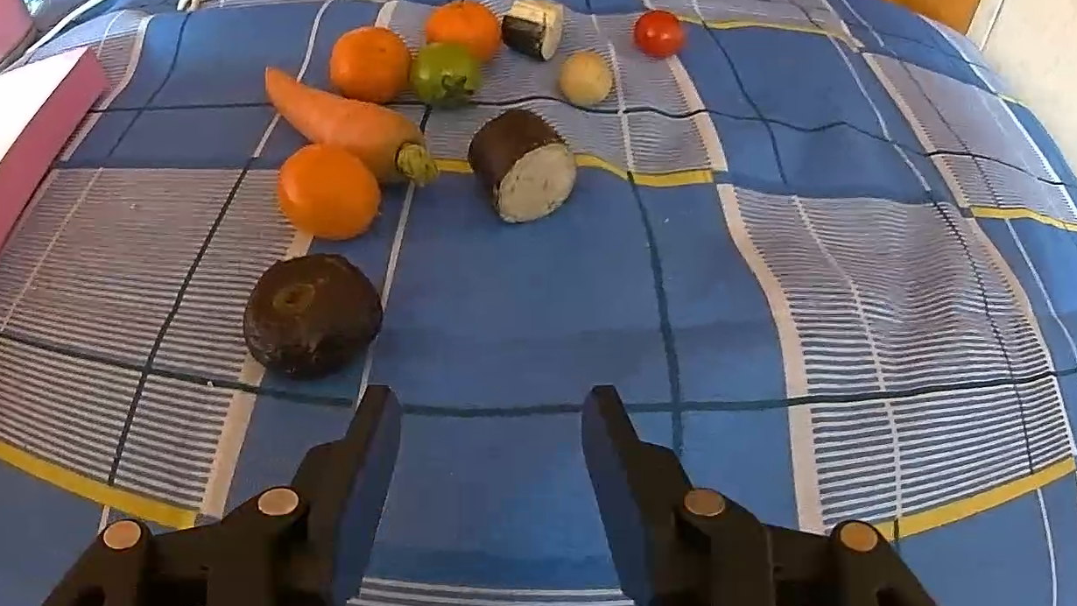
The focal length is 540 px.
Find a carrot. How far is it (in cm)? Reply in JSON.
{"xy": [348, 123], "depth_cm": 20.4}
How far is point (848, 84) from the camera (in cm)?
26.8
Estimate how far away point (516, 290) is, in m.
0.18
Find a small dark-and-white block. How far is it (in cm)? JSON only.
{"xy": [533, 26], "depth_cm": 25.8}
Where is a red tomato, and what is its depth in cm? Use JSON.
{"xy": [657, 33], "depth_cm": 26.9}
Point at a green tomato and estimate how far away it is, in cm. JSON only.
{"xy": [446, 73], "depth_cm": 23.2}
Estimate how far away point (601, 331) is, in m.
0.17
